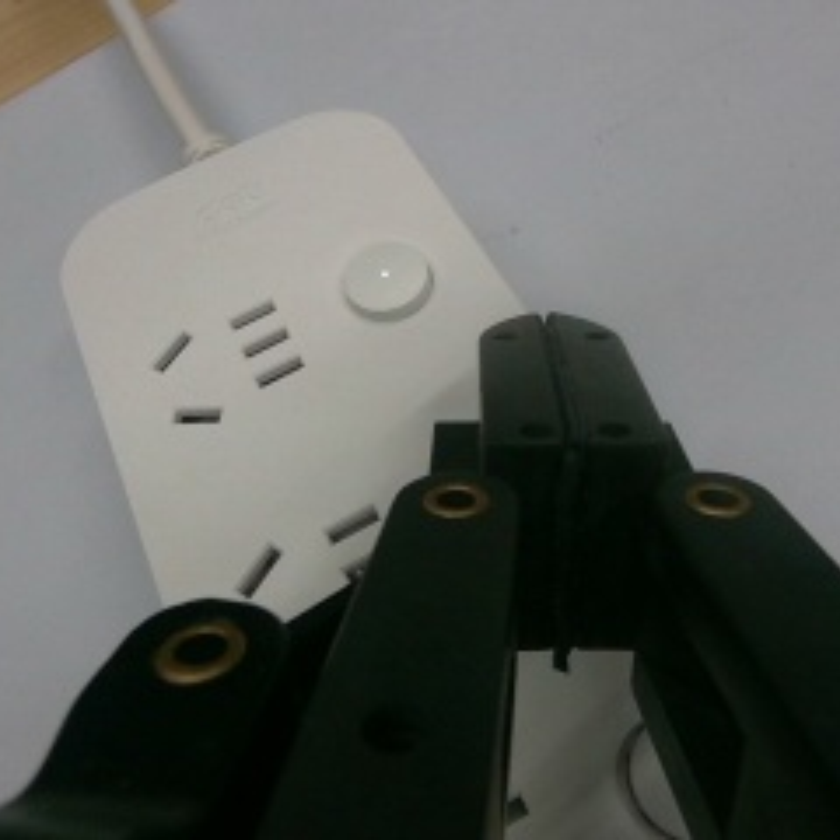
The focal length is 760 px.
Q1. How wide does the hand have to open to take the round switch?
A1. ~1.4 centimeters.

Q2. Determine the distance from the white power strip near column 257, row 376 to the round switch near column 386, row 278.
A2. ~2.6 centimeters.

